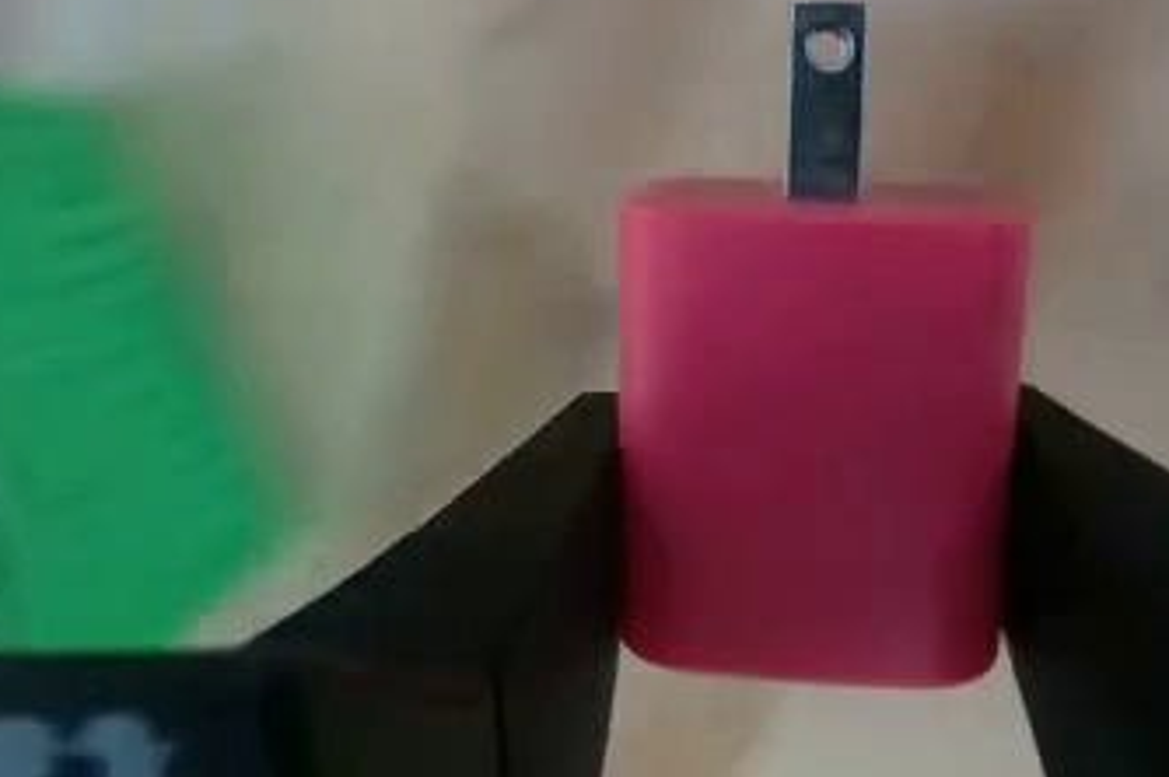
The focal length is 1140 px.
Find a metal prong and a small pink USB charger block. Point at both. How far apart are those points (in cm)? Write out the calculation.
Metal prong: at (831, 22), depth ≈ 9.7 cm
Small pink USB charger block: at (817, 292), depth ≈ 8.8 cm
Offset across the image ≈ 2.3 cm
Depth offset = 9.7 - 8.8 = 0.9 cm
Straight-line distance = sqrt(offset across the image^2 + depth offset^2) = sqrt(2.3^2 + 0.9^2) = 2.5 cm
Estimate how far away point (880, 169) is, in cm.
14.1
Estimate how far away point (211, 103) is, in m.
0.189
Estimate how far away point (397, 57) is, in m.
0.170
